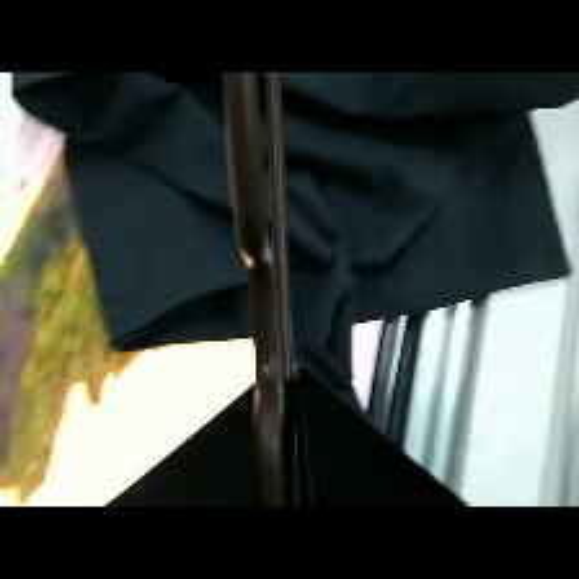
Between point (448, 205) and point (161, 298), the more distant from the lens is point (448, 205).
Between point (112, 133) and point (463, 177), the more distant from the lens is point (463, 177).
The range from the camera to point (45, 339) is 37 centimetres.
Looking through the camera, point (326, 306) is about 39 centimetres away.
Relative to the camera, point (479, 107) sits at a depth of 42 centimetres.
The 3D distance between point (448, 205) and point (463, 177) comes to 3 centimetres.
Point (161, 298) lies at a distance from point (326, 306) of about 10 centimetres.
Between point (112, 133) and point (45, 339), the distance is 13 centimetres.
